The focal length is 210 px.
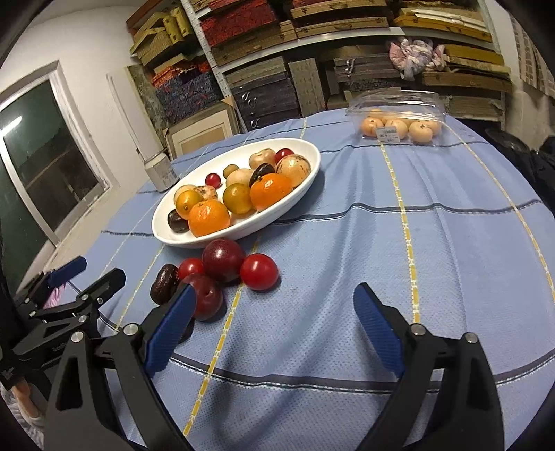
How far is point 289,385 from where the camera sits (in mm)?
109

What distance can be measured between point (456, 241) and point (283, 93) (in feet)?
4.26

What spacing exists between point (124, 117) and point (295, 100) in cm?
121.4

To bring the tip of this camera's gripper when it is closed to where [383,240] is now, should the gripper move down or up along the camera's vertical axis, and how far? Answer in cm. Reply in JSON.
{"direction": "up", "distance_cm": 2.5}

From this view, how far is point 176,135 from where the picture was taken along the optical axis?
136.2cm

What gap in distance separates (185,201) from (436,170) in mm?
323

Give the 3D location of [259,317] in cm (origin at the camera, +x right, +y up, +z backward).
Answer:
(-1.1, -7.1, -16.0)

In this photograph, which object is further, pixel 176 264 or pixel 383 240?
pixel 176 264

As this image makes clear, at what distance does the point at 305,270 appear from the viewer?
0.18 m

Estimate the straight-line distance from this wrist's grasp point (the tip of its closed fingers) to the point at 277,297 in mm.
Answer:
45

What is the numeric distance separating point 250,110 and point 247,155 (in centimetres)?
107.5

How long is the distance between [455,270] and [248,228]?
0.19 meters

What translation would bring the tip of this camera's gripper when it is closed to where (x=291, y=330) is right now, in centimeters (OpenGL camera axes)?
(1.2, -3.9, -1.4)

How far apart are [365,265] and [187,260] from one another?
6.38 inches

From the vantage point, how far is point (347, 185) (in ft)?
0.81

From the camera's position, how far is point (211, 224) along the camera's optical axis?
0.710 feet

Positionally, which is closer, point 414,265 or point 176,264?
point 414,265

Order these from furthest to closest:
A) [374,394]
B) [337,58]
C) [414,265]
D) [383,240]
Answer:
[337,58] > [383,240] > [414,265] > [374,394]

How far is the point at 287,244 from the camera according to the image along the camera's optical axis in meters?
0.21

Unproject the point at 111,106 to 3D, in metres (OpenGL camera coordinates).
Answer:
(-1.153, 0.863, -0.985)

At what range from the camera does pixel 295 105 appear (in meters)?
1.16

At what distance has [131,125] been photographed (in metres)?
1.17

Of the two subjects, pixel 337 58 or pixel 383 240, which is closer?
pixel 383 240

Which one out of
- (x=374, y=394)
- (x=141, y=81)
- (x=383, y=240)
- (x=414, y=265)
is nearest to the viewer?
(x=374, y=394)

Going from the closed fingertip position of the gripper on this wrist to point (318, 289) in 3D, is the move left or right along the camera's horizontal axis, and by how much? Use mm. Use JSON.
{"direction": "right", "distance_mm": 34}

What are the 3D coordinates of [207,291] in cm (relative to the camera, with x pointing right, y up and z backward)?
(-5.4, -5.1, -16.2)

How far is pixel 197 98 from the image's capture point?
1.28 m
